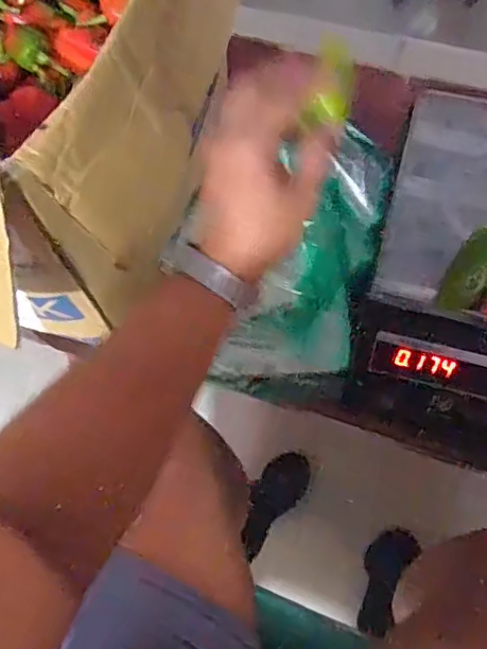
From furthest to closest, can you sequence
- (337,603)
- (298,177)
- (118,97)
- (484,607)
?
1. (337,603)
2. (484,607)
3. (118,97)
4. (298,177)

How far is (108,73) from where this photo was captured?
0.376 meters

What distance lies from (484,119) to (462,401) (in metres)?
0.260

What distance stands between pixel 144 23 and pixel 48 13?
189 millimetres

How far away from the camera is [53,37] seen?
20.23 inches

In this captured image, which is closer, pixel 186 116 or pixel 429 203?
pixel 186 116

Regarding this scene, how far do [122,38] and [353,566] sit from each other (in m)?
0.813

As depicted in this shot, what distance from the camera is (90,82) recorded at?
36.6 centimetres

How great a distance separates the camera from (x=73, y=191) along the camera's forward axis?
0.385 meters

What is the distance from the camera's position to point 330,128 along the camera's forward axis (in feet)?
1.207

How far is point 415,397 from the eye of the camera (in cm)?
57.4

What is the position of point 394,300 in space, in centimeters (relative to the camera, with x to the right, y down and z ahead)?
(13.0, -2.1, 51.1)

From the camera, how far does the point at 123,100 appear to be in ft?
1.301

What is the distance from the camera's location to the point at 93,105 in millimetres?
374

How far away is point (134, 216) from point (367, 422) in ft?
0.990

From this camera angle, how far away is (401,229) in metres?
0.519

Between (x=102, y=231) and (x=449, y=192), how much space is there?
0.304m

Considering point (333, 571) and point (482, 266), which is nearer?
point (482, 266)

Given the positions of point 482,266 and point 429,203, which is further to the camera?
point 429,203

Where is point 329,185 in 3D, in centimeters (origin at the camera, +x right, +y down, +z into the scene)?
(9.0, -14.7, 61.6)

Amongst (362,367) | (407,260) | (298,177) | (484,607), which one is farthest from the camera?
(362,367)

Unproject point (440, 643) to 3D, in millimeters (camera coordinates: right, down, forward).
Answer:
(146, 234, 452)

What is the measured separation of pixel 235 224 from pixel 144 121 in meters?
0.130
